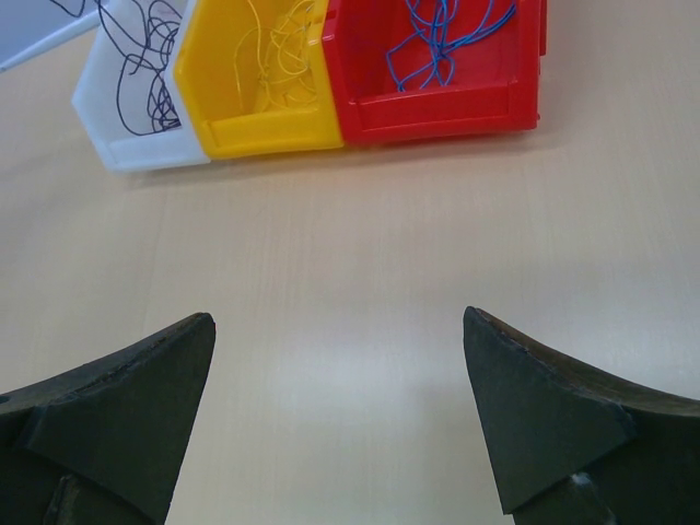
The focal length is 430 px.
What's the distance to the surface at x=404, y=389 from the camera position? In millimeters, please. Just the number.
248
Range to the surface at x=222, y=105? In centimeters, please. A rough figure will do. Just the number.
33
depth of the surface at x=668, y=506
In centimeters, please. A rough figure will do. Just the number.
6
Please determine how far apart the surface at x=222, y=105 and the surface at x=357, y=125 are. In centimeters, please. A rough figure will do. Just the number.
12
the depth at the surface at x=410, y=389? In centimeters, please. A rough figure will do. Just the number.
25
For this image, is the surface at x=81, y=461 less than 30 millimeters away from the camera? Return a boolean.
false
